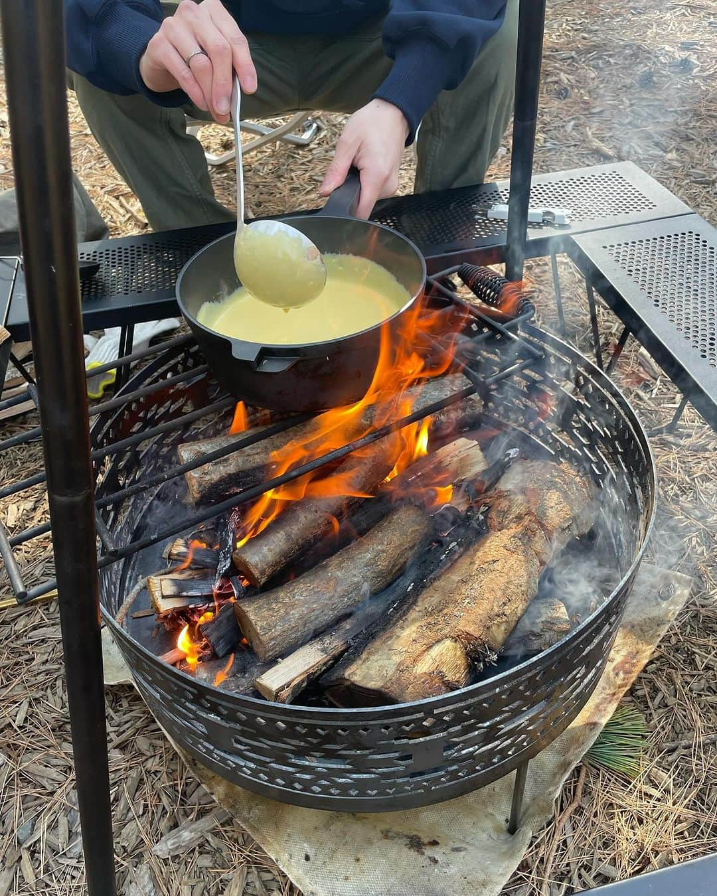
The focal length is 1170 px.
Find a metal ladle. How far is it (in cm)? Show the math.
Pixel: (273, 246)
Opposite edges: (235, 74), (294, 307)
Size in pixels = sqrt((294 - 235)^2 + (307 - 74)^2) = 240 px
Actual size: about 21.3 cm
Distance from the camera = focal length * actual size / size in pixels = 1170 * 21.3 / 240 = 103.8 cm
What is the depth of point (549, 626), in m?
1.078
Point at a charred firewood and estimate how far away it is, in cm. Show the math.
Pixel: (261, 452)
Opposite edges: (186, 476), (476, 395)
Size in pixels = sqrt((476 - 186)^2 + (476 - 395)^2) = 301 px
Actual size: about 30.1 cm
Distance from the camera = focal length * actual size / size in pixels = 1170 * 30.1 / 301 = 117.0 cm
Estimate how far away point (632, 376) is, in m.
1.620
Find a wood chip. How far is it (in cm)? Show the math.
Pixel: (188, 834)
Opposite edges: (154, 854), (227, 812)
Size in pixels = sqrt((227 - 154)^2 + (854 - 812)^2) = 84 px
Actual size: about 8.0 cm
Distance from the camera = focal length * actual size / size in pixels = 1170 * 8.0 / 84 = 111.4 cm
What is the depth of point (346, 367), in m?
0.996
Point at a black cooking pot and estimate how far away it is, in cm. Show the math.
Pixel: (315, 360)
Opposite edges: (220, 381), (401, 234)
Size in pixels = sqrt((401 - 220)^2 + (381 - 234)^2) = 233 px
Actual size: about 20.2 cm
Distance from the camera = focal length * actual size / size in pixels = 1170 * 20.2 / 233 = 101.4 cm
